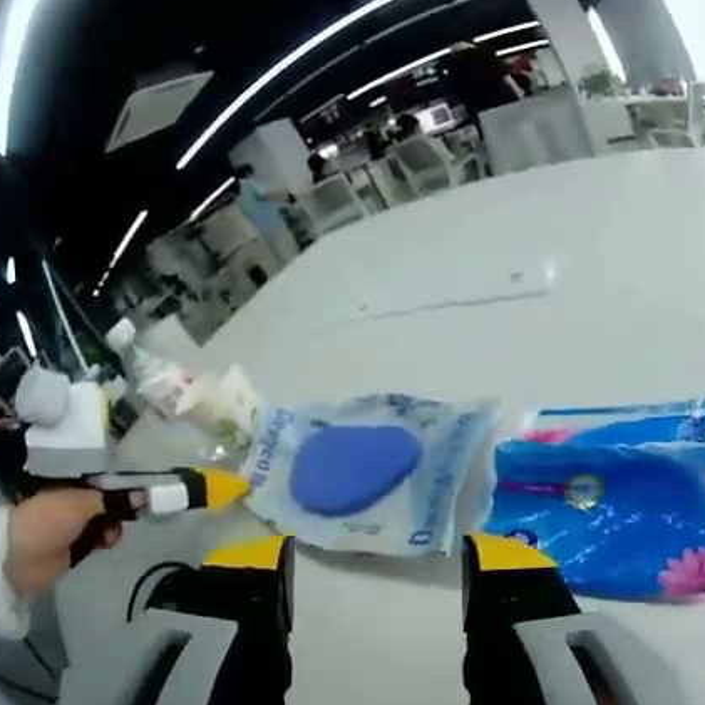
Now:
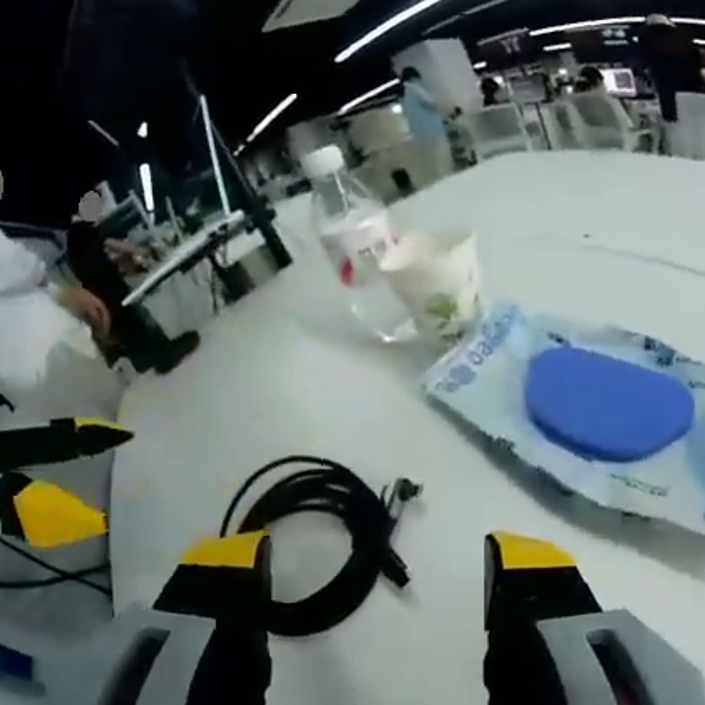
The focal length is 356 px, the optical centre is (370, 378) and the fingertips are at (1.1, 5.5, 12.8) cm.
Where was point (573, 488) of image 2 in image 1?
[315, 543]
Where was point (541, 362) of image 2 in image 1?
[304, 449]
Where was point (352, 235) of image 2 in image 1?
[153, 389]
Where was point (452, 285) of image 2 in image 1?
[226, 410]
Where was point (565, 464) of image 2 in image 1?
[312, 527]
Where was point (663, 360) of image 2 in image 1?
[401, 411]
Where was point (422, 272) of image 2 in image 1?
[207, 405]
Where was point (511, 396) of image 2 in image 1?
[285, 484]
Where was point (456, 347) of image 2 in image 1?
[249, 457]
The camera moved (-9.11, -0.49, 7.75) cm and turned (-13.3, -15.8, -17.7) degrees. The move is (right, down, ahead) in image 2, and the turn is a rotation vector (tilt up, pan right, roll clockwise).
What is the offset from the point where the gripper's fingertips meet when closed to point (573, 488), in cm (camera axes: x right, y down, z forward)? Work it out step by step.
Match in image 1: (315, 543)
Lens distortion: too large to triangulate
Estimated depth ≈ 13.8 cm
Right of the camera ≈ 9.3 cm
Down from the camera ≈ 5.0 cm
From the fingertips = (right, down, depth) − fingertips = (9.3, 5.0, 13.8) − (1.1, 5.5, 12.8) = (8.2, -0.5, 1.0) cm
If I closed now, would that point be between the fingertips? no
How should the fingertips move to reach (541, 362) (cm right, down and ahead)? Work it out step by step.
Match in image 1: (304, 449)
Lens distortion: too large to triangulate
Estimated depth ≈ 20.9 cm
Right of the camera ≈ 11.0 cm
Down from the camera ≈ -1.0 cm
From the fingertips = (right, down, depth) − fingertips = (11.0, -1.0, 20.9) − (1.1, 5.5, 12.8) = (9.9, -6.5, 8.1) cm
If I closed now, would that point be between the fingertips? no
